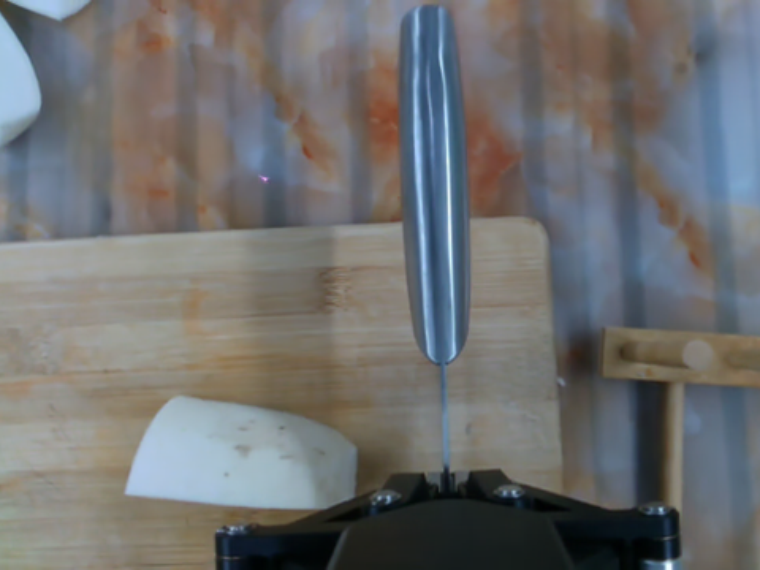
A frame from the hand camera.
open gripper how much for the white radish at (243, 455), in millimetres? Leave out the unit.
41

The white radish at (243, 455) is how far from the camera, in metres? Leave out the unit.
0.270

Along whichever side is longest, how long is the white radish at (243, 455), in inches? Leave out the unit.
3.2

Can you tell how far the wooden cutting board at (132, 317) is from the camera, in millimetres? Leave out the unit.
309

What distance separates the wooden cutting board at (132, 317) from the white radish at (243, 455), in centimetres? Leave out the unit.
8.7

